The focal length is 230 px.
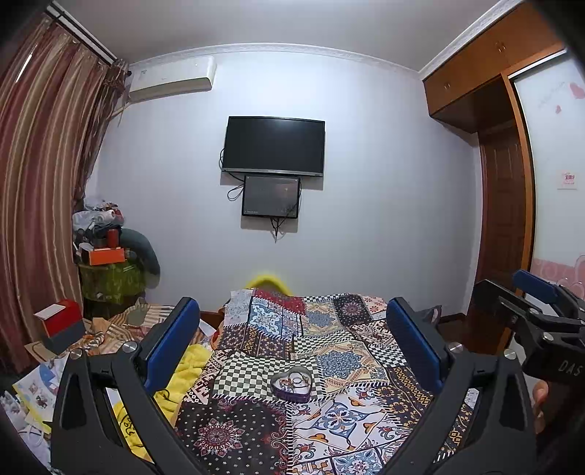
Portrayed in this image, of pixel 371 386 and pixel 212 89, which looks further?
pixel 212 89

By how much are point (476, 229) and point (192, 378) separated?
100.43 inches

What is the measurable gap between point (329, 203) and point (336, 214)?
101 millimetres

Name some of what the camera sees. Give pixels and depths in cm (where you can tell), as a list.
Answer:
- patchwork bedspread (329, 351): 61.1 cm
- TV (274, 146): 152.2 cm
- yellow cloth (187, 369): 50.2 cm
- small heart-shaped tin (291, 384): 44.0 cm
- wardrobe (505, 205)
- cluttered stand (110, 270): 112.2 cm

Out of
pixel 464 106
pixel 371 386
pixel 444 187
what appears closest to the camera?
pixel 371 386

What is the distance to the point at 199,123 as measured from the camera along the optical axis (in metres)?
1.531

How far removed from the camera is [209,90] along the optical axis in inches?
59.34

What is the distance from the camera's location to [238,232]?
64.03 inches

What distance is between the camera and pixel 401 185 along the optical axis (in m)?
1.680

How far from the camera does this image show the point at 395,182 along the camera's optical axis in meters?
1.674

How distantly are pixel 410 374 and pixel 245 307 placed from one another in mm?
615

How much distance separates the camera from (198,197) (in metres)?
1.581

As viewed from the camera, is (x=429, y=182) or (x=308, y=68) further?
(x=429, y=182)

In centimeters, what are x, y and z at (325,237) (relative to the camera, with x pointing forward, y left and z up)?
(167.1, -24.0, -1.4)

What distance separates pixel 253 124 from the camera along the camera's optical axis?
149.9 centimetres

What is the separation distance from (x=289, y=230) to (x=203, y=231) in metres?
0.645

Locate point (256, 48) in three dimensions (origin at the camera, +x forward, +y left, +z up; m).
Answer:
(1.479, 0.331, 1.680)

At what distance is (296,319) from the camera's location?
0.878 metres
